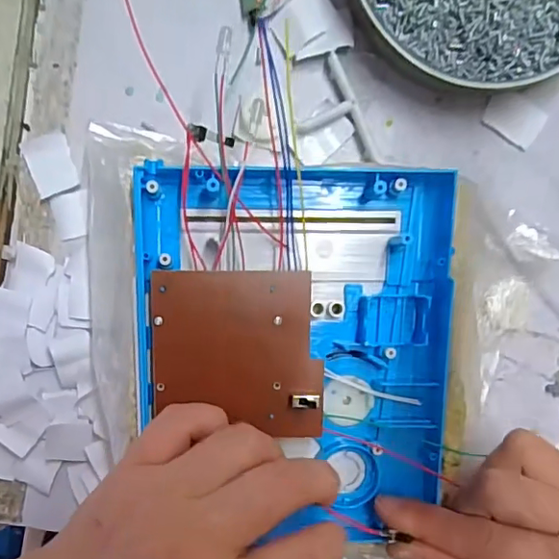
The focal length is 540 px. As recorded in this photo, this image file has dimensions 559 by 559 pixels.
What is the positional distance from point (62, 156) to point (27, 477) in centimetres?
15.9

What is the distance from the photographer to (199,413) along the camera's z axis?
0.21 m

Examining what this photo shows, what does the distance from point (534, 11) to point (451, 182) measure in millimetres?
106

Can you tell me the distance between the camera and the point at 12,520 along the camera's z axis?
0.25 meters

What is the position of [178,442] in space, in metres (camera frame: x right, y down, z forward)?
(-0.040, 0.065, 0.201)

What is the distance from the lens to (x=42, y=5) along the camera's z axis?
27.4cm

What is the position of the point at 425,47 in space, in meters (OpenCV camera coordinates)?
(0.067, -0.103, 0.289)

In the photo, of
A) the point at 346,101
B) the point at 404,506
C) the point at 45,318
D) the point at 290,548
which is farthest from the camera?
the point at 346,101

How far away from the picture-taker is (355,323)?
0.25 m

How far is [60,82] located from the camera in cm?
27.3

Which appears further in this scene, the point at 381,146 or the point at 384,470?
the point at 381,146

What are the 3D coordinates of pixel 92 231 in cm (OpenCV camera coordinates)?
(-8.3, -1.9, 24.3)

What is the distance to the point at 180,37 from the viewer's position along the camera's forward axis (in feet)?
0.91

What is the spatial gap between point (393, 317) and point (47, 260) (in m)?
0.17

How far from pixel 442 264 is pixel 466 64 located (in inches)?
4.23

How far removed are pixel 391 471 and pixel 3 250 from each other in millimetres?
214

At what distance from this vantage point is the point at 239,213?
9.11 inches

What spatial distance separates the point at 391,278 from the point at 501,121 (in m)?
0.11

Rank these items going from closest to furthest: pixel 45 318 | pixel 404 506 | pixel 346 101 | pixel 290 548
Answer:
pixel 290 548
pixel 404 506
pixel 45 318
pixel 346 101

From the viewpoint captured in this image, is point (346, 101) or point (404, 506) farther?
point (346, 101)

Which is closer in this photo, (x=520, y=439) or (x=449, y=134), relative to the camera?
(x=520, y=439)

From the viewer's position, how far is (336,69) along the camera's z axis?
0.924ft

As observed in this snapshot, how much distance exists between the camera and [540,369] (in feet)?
0.94
